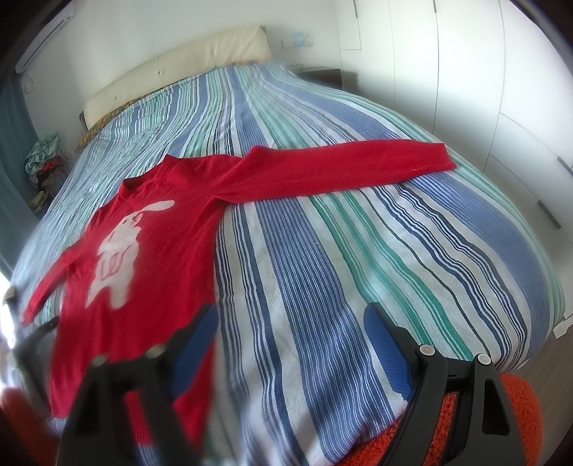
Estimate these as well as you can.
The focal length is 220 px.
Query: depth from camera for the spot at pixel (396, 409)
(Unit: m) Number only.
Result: 0.088
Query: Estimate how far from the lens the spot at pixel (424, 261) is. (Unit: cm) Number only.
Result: 15.9
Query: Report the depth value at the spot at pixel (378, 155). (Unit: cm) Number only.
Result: 26.4
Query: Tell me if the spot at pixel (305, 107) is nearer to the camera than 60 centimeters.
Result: Yes.
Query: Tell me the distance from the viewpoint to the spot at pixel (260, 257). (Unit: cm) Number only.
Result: 21.2
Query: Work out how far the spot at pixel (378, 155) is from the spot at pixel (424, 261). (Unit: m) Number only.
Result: 0.170
